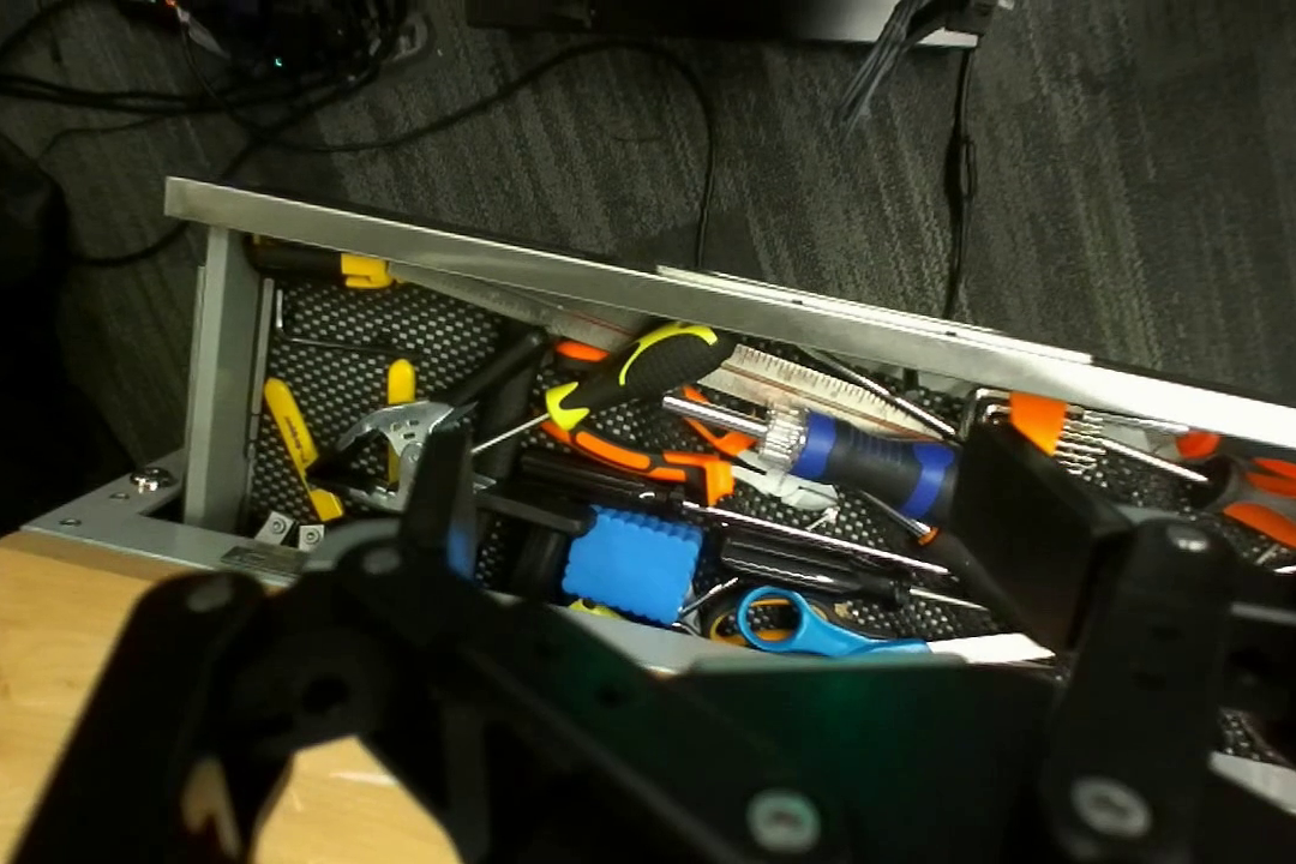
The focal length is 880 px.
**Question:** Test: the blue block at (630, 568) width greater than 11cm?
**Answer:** Nope.

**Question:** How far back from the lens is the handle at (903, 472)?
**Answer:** 44.4cm.

